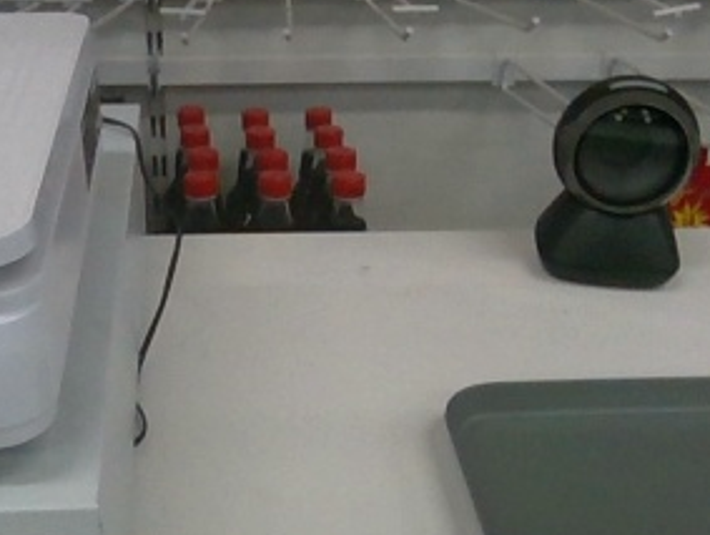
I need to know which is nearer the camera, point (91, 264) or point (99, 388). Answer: Point (99, 388)
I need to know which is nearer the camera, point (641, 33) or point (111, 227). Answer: Point (111, 227)
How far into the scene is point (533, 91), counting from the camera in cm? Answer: Approximately 120.1 centimeters
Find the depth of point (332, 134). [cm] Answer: Approximately 105.7 centimeters
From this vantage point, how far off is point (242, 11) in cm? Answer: Approximately 110.7 centimeters
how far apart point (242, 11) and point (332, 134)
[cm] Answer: Approximately 17.6 centimeters
